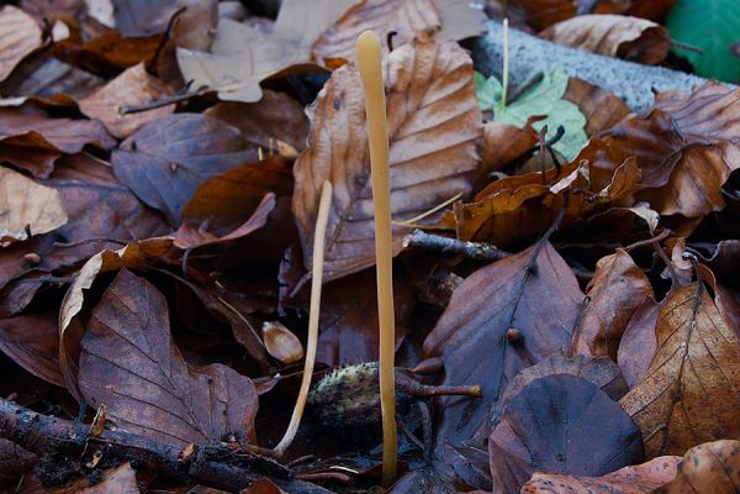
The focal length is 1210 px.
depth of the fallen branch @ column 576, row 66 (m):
0.385
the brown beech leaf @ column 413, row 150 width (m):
0.046
